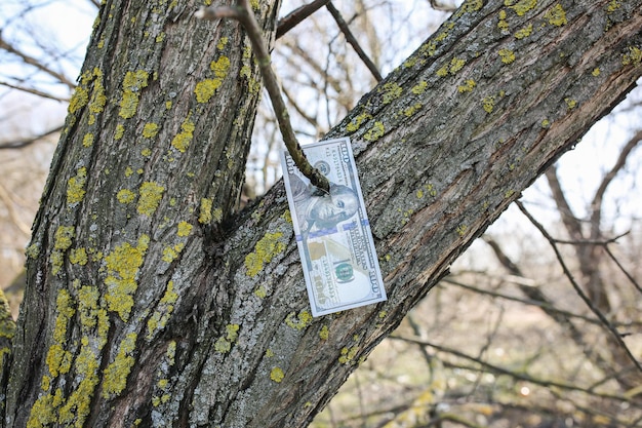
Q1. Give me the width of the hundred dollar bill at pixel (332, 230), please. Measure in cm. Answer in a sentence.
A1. A gripper closing on the hundred dollar bill at pixel (332, 230) needs an opening of about 6.4 cm.

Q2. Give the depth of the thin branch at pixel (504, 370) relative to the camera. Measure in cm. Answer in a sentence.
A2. From the viewpoint of this photo, the thin branch at pixel (504, 370) is 130.2 cm away.

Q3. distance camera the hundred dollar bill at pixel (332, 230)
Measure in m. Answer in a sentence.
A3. In camera coordinates, the hundred dollar bill at pixel (332, 230) has a depth of 0.704 m.

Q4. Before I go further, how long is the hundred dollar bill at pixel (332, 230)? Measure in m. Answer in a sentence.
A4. Taking its longest dimension, the hundred dollar bill at pixel (332, 230) measures about 0.150 m.

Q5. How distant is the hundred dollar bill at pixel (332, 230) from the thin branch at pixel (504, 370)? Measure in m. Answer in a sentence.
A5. The distance separating the thin branch at pixel (504, 370) and the hundred dollar bill at pixel (332, 230) is roughly 0.711 m.

